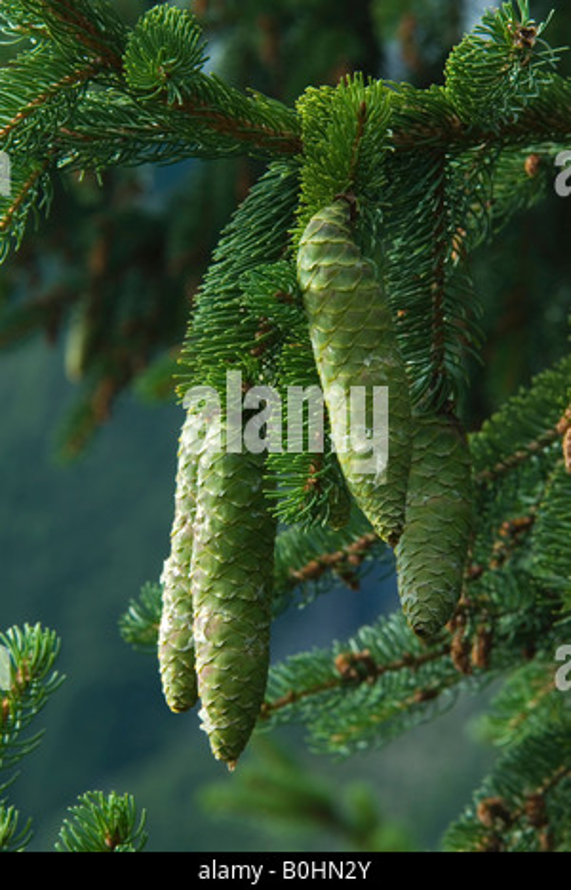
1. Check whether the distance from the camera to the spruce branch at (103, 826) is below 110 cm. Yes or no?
Yes.
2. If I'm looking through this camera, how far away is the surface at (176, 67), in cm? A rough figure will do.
66 cm.
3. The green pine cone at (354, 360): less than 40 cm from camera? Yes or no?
No.
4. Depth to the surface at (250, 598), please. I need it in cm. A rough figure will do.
66 cm.
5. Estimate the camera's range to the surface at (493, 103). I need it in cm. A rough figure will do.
71 cm.
